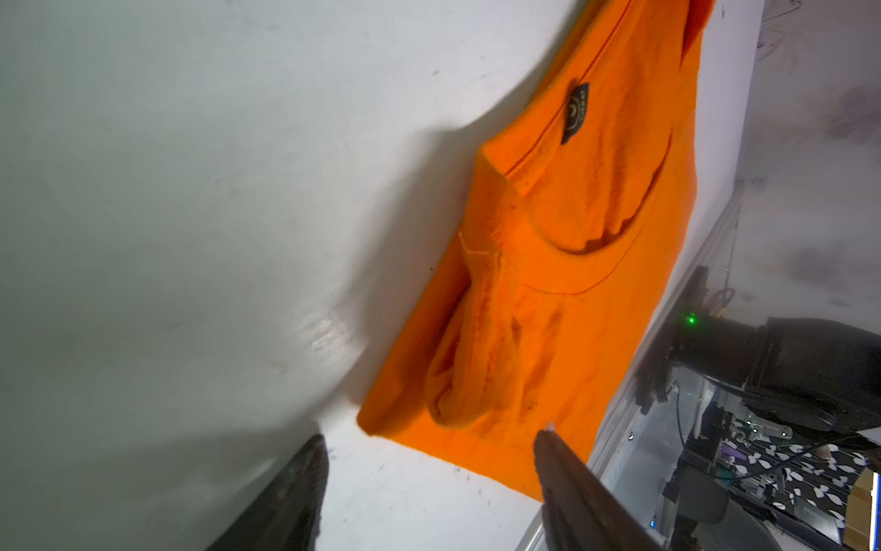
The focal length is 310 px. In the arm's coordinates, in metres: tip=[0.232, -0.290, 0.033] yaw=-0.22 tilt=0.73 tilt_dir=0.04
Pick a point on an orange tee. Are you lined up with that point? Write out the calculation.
Orange tee: at (482, 377)
Where the gripper would land if lowered straight down: (405, 417)
Error right in the picture ≈ 0.011 m
Error up in the picture ≈ 0.022 m
Picture right, in the arm's axes = (cos(yaw), sin(yaw)) = (cos(-0.22), sin(-0.22)) = (0.976, -0.218)
Picture up, in the arm's axes = (-sin(yaw), cos(yaw)) = (0.218, 0.976)
Move = error right * picture right + error up * picture up = 0.011 * (0.976, -0.218) + 0.022 * (0.218, 0.976) = (0.016, 0.019) m
Goal = tip + move = (0.232, -0.290) + (0.016, 0.019) = (0.248, -0.271) m
Length of the move = sqrt(0.016^2 + 0.019^2) = 0.025 m
Lined up (within 0.02 m)? 0.025 >= 0.02, so no
